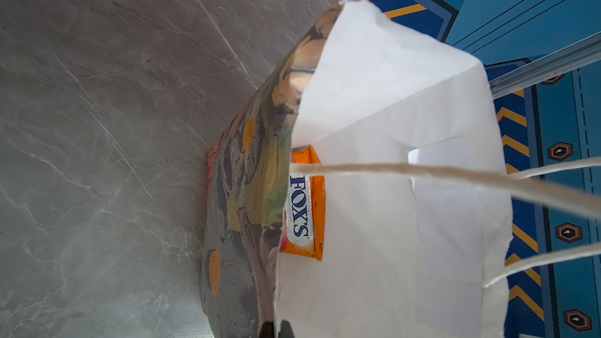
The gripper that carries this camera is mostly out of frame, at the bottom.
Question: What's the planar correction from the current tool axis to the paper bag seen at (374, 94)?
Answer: 71 mm right; 76 mm up

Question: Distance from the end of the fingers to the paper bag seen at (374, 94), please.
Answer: roughly 159 mm

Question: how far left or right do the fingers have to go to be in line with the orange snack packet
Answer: 42 mm right

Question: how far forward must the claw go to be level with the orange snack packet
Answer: roughly 195 mm

